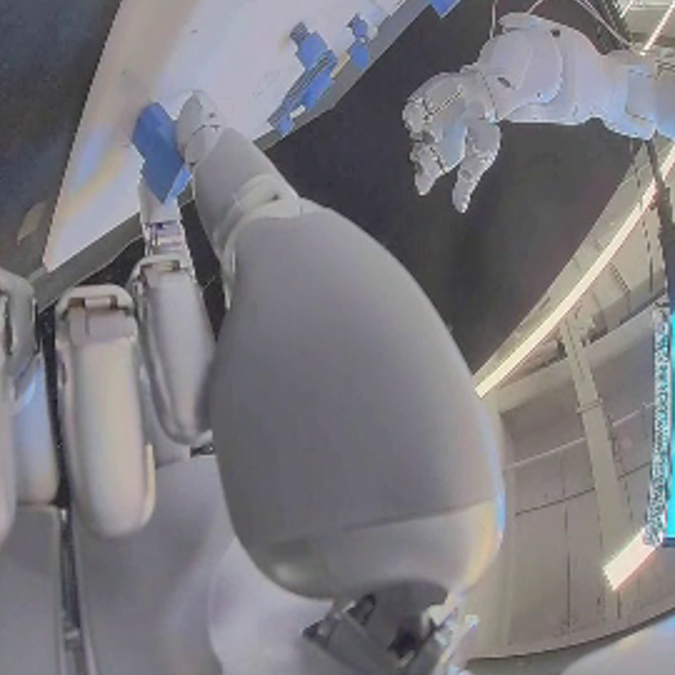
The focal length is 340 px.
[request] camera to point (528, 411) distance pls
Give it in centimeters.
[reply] That's 276.7 cm.
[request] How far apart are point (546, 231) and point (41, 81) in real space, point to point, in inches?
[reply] About 58.2 in.
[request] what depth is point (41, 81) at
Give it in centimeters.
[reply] The depth is 4.7 cm.
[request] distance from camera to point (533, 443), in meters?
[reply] I'd estimate 2.759 m.
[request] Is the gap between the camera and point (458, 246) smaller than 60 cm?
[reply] No
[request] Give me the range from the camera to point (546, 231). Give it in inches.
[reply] 47.1 in or so.
